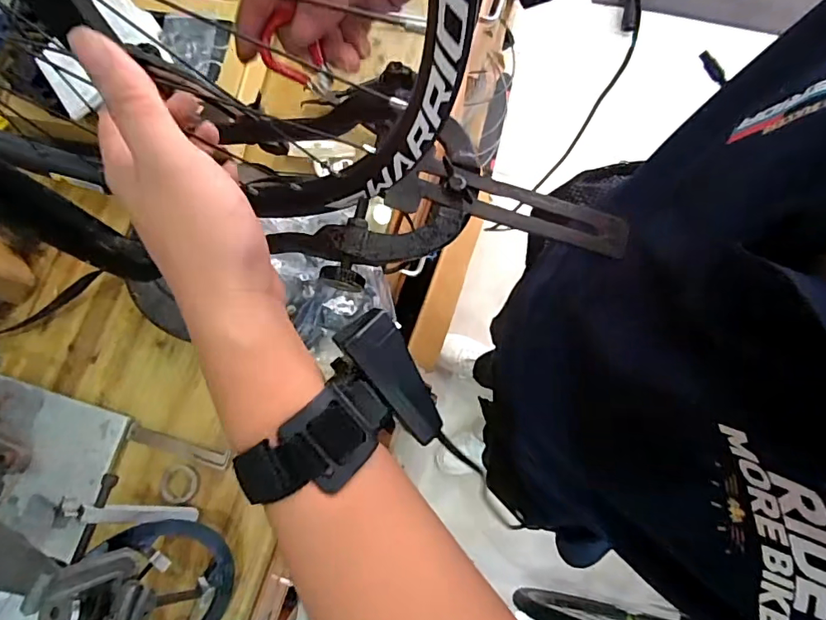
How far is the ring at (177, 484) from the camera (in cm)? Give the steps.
Endpoints: (159, 484), (200, 484)
Physical size ~ 5.1 cm
Size in the image = 200 - 159 = 41 px
Focal length ~ 500 px
Depth = focal length * physical size / size in the image = 500 * 5.1 / 41 = 62.2 cm
